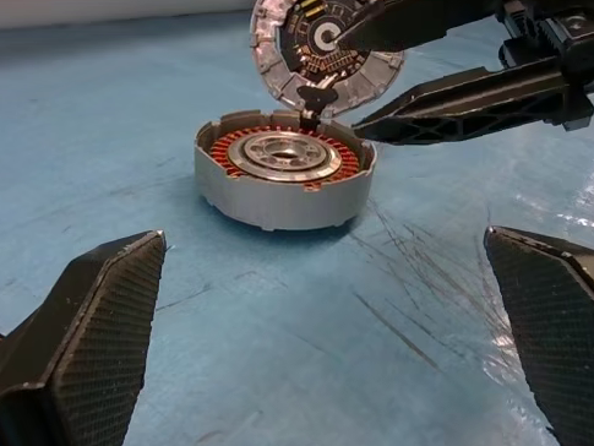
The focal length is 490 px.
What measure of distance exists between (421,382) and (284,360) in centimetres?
5.1

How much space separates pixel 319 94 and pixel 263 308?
122mm

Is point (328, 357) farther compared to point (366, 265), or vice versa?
point (366, 265)

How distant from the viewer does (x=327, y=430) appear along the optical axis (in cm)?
16.1

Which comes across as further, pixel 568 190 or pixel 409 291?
pixel 568 190

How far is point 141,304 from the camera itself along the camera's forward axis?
0.092m

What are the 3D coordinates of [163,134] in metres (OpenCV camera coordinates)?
(-0.094, -0.063, 0.336)

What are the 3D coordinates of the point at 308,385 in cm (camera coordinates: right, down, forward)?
(0.4, 5.8, 17.4)

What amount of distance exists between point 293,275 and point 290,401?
6.5cm

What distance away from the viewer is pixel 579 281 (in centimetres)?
7.4

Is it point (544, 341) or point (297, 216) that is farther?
point (297, 216)

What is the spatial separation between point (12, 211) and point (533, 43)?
0.827 feet

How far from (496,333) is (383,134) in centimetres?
9.9

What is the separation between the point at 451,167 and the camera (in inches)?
13.15

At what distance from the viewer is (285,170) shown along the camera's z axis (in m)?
0.238

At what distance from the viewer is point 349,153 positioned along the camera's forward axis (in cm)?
26.2

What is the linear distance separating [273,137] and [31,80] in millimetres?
271

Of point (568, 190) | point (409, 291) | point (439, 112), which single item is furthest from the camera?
point (568, 190)

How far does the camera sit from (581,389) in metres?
0.074

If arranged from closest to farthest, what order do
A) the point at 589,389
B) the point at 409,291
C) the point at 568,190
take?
the point at 589,389, the point at 409,291, the point at 568,190

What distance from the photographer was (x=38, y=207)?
24.9 cm

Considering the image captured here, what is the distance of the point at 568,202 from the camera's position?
0.312 metres

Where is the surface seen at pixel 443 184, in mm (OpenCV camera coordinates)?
(95, -25, 312)
